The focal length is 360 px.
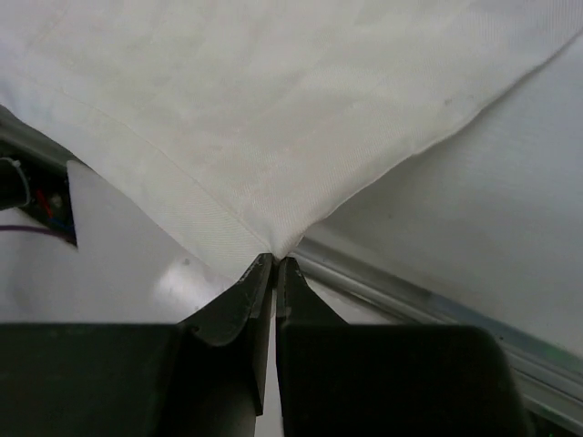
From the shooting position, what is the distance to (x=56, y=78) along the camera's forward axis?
281 millimetres

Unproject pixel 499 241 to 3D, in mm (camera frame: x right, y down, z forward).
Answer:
(122, 10, 209)

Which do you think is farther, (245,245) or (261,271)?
(245,245)

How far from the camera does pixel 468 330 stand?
0.115 ft

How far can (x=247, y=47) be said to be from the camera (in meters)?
0.239

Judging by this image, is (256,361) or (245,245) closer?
(256,361)

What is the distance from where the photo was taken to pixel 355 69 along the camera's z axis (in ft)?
0.688

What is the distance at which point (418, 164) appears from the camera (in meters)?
0.217

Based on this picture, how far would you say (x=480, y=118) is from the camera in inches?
7.57

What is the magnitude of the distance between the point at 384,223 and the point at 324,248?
0.174 feet

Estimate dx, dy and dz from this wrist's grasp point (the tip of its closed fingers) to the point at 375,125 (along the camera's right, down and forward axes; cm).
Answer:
(5.4, -7.2, 5.2)

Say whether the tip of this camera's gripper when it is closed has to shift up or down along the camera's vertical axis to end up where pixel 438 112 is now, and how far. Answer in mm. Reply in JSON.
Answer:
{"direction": "up", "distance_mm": 77}

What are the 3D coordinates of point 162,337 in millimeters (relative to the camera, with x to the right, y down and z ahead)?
(-14, 12, 37)

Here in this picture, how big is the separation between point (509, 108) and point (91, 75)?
29.5 centimetres

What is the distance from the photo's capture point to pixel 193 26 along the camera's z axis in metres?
0.256

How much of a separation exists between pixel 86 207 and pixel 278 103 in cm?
31.9

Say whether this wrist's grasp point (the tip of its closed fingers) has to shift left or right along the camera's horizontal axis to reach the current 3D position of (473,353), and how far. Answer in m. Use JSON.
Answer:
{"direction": "right", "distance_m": 0.023}

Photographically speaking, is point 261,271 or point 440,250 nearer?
point 261,271

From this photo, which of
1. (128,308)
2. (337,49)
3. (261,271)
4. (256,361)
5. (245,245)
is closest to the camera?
(256,361)

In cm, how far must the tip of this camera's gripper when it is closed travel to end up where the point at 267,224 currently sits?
2.1

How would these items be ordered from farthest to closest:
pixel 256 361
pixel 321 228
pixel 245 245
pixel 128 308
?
pixel 128 308 → pixel 321 228 → pixel 245 245 → pixel 256 361

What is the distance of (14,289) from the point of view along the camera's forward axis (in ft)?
2.159

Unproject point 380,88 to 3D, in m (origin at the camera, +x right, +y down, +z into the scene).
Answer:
(0.051, -0.078, 0.204)

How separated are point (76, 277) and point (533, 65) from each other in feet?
1.862

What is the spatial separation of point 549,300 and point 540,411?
7.0 cm

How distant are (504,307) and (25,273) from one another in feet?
2.315

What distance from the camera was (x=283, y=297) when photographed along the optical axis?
0.100 meters
